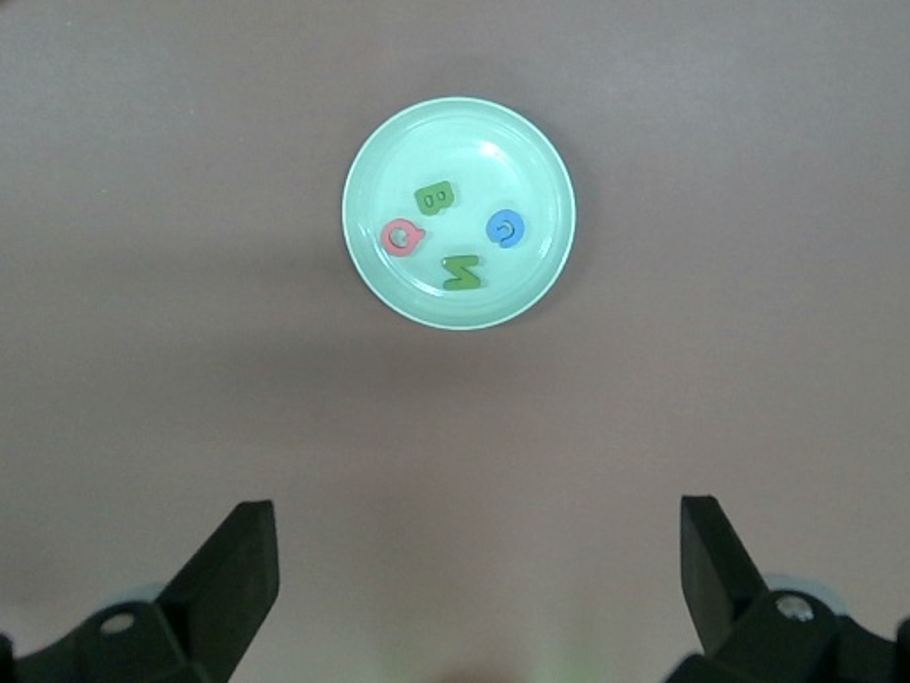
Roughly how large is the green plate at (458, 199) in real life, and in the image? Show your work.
Actual size ~ 19.7 cm
Opposite edges: (343, 213), (575, 213)
Size in pixels = 575 - 343 = 232 px
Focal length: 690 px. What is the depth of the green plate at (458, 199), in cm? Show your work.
Depth = focal length * actual size / size in pixels = 690 * 19.7 / 232 = 58.6 cm
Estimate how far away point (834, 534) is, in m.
0.645
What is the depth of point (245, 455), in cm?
64.5
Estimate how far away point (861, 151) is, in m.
0.591
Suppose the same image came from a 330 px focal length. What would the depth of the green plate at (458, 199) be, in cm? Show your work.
Depth = focal length * actual size / size in pixels = 330 * 19.7 / 232 = 28.0 cm
